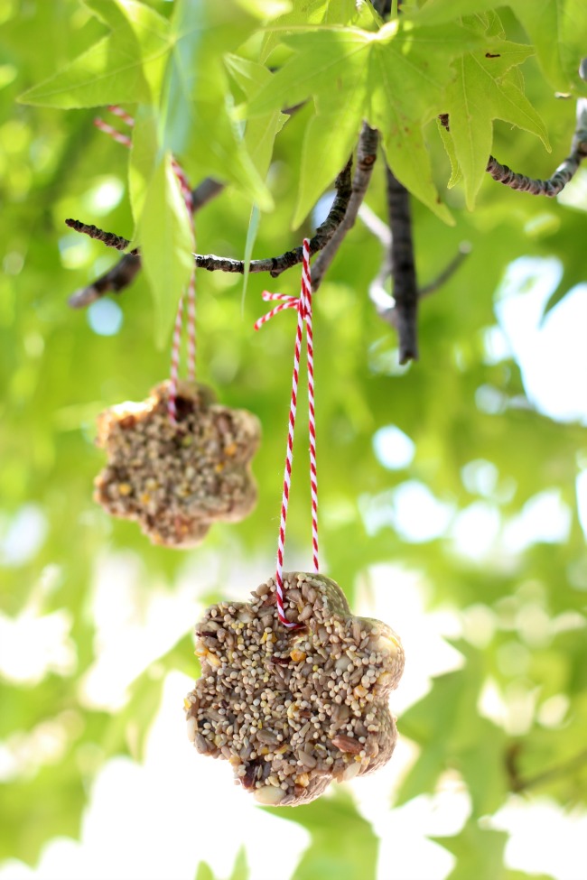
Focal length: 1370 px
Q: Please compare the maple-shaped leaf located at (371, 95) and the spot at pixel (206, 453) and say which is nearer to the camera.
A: maple-shaped leaf located at (371, 95)
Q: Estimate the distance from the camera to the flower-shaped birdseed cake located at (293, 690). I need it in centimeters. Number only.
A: 50.0
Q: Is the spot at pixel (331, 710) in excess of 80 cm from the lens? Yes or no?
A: No
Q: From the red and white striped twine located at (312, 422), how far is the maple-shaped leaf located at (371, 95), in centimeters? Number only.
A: 11.4
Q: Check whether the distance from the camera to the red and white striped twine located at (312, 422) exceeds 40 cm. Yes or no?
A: Yes
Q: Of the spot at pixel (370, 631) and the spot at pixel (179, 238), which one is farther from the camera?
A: spot at pixel (370, 631)
